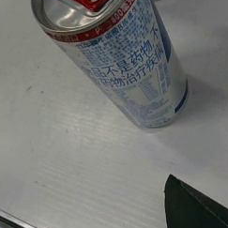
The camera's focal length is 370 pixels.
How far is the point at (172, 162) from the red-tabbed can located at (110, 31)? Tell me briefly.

Approximately 12.6 centimetres.

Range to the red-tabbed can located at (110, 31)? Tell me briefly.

Looks like 16.5 centimetres.

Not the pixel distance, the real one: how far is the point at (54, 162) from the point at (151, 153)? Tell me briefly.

Close to 8.1 centimetres.

